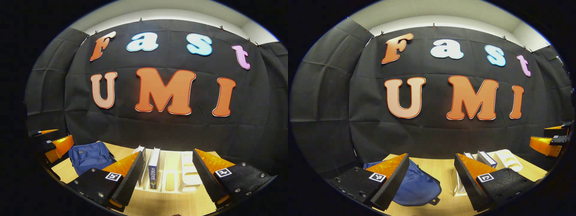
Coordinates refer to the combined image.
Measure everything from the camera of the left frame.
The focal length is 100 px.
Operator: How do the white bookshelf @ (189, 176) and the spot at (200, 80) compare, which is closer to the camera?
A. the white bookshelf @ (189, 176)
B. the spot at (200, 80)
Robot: A.
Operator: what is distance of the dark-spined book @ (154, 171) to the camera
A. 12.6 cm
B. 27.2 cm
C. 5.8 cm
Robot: B.
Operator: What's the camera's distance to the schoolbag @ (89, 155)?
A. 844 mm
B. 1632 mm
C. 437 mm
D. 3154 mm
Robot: C.
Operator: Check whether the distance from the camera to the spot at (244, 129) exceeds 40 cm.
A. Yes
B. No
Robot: A.
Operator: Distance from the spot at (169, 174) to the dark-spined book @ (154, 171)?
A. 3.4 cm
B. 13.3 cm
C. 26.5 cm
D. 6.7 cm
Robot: C.
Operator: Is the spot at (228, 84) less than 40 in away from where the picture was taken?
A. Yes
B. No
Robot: A.
